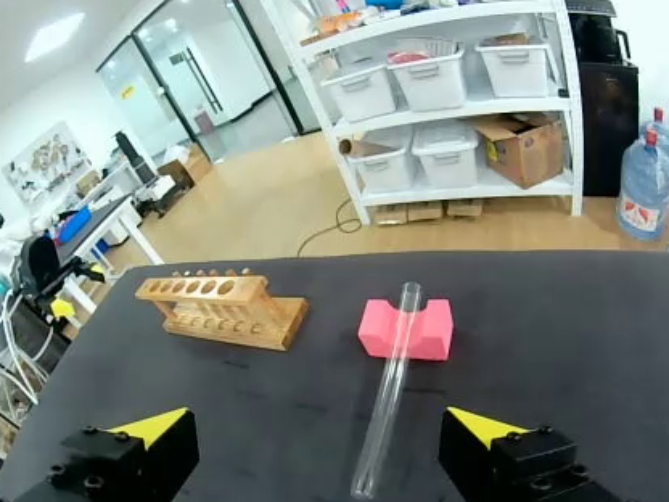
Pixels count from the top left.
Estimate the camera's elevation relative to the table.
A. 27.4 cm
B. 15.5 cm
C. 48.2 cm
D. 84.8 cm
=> A. 27.4 cm
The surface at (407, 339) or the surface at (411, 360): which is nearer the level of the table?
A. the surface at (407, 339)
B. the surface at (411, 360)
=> B. the surface at (411, 360)
